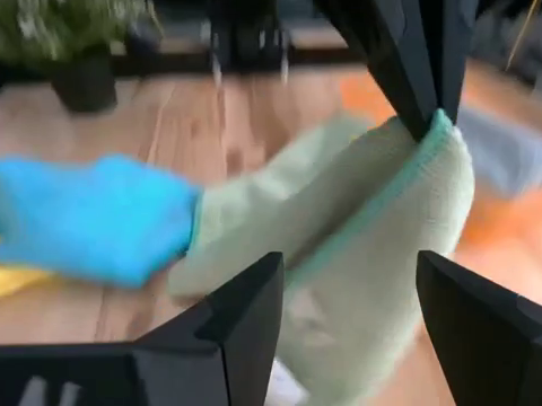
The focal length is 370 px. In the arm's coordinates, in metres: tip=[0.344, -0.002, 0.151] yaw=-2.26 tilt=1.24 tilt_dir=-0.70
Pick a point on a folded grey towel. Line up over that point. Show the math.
Folded grey towel: at (513, 152)
Spot straight below the gripper: below the picture
Gap right in the picture: about 0.184 m
Gap up in the picture: about 0.238 m
Picture right, in the arm's axes = (cos(yaw), sin(yaw)) = (cos(-2.26), sin(-2.26)) = (-0.636, -0.772)
Picture up, in the arm's axes = (-sin(yaw), cos(yaw)) = (0.772, -0.636)
Move = gap right * picture right + gap up * picture up = 0.184 * (-0.636, -0.772) + 0.238 * (0.772, -0.636) = (0.067, -0.293) m
Target = tip + move = (0.344, -0.002) + (0.067, -0.293) = (0.411, -0.295) m
Length of the move = sqrt(0.067^2 + (-0.293)^2) = 0.301 m
Lined up to begin with (within 0.02 m)? 0.301 >= 0.02, so no
